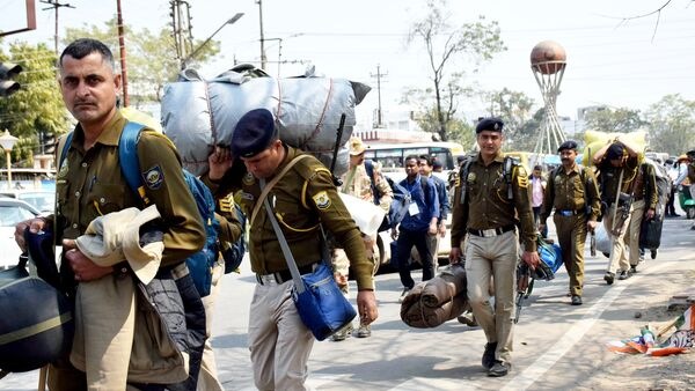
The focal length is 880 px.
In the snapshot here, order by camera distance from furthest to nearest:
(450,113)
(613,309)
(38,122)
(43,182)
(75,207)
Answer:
1. (450,113)
2. (38,122)
3. (43,182)
4. (613,309)
5. (75,207)

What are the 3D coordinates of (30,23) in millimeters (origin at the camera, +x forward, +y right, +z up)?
(13234, -4742, 2575)

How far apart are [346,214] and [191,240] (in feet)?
4.99

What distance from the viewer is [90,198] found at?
3.21 metres

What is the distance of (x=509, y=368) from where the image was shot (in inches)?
271

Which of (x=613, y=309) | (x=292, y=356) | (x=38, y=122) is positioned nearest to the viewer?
(x=292, y=356)

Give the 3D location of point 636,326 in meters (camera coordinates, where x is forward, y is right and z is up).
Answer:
(8.57, 2.80, -1.27)

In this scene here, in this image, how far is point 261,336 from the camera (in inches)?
188

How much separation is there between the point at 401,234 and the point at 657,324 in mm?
3716

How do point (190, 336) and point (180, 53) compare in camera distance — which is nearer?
point (190, 336)

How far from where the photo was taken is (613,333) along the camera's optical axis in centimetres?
830

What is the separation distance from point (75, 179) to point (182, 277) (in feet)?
1.77

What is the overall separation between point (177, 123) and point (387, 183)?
18.1 ft

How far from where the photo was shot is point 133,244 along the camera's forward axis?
9.78 ft

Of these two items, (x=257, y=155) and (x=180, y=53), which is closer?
(x=257, y=155)

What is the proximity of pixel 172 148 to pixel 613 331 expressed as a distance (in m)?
6.21

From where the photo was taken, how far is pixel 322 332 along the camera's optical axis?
4469mm

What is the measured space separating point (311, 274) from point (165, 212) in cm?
154

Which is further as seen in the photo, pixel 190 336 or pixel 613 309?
pixel 613 309

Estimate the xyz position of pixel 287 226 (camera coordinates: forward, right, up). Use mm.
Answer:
(4703, -317, -163)

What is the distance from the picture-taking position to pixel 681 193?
23969 millimetres

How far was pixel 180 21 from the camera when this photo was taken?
3600 centimetres

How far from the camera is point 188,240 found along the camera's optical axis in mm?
3213
